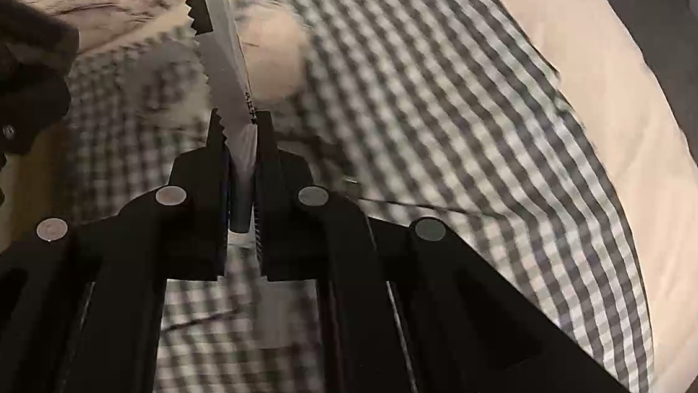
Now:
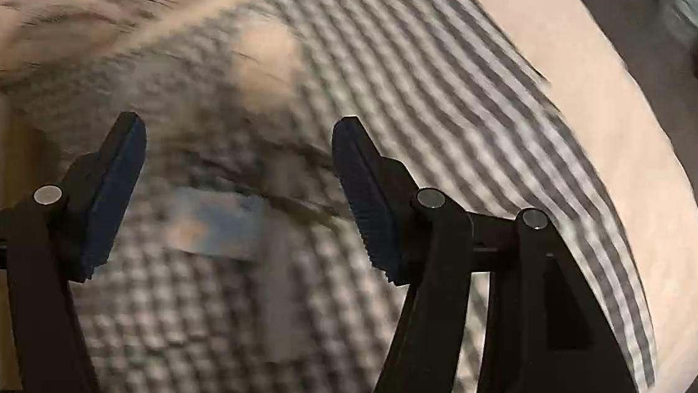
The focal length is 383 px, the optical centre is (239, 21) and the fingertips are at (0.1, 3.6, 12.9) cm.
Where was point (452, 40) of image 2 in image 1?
[464, 29]
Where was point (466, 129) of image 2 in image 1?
[474, 123]
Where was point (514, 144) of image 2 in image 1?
[522, 140]
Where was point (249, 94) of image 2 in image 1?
[256, 83]
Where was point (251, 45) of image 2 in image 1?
[259, 34]
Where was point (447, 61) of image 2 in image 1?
[458, 51]
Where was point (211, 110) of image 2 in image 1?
[221, 99]
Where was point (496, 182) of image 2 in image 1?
[502, 179]
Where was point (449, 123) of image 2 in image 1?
[457, 116]
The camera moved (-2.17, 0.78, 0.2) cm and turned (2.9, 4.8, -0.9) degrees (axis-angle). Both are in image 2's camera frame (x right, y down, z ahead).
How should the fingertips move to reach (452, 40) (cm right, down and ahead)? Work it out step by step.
Same point in image 1: (464, 29)
Lens distortion: significant, but it mostly cancels in the depth
Without the rotation = (464, 29) rotated by (-2.9, -4.8, 0.9) degrees = (423, 51)
Shift in x = 423 - 452 = -29 px
Pixels from centre = 423 - 239 = 184 px
Depth = (focal length × move right - pixels from centre × move ahead) / shift = (383 × (-2.17) - 184 × 0.2) / (-29) = (-831.11 - 36.8) / (-29) = -867.91 / (-29) = 29.9 cm
Right of the camera ≈ 18.8 cm
Down from the camera ≈ 1.6 cm
From the fingertips = (right, down, depth) - fingertips = (18.8, 1.6, 29.9) - (0.1, 3.6, 12.9) = (18.7, -2.0, 17.0) cm
Would the fingertips close on that exact spot? no
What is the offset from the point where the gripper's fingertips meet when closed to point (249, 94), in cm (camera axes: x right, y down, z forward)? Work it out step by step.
Same point in image 1: (256, 83)
Lens distortion: small
Without the rotation = (256, 83) rotated by (-2.9, -4.8, 0.9) degrees = (223, 103)
Shift in x = 223 - 249 = -26 px
Pixels from centre = 223 - 239 = -16 px
Depth = (focal length × move right - pixels from centre × move ahead) / shift = (383 × (-2.17) - (-16) × 0.2) / (-26) = (-831.11 - (-3.2)) / (-26) = -827.91 / (-26) = 31.8 cm
Right of the camera ≈ 0.9 cm
Down from the camera ≈ 6.2 cm
From the fingertips = (right, down, depth) - fingertips = (0.9, 6.2, 31.8) - (0.1, 3.6, 12.9) = (0.8, 2.6, 18.9) cm
Would the fingertips close on that exact spot? no
